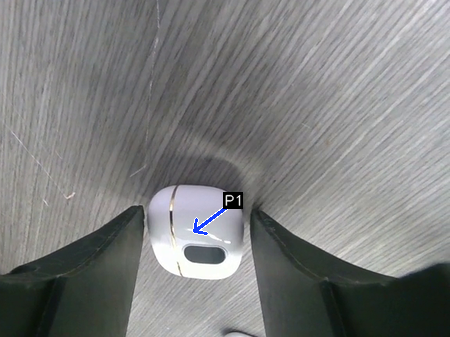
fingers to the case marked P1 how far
2.0 centimeters.
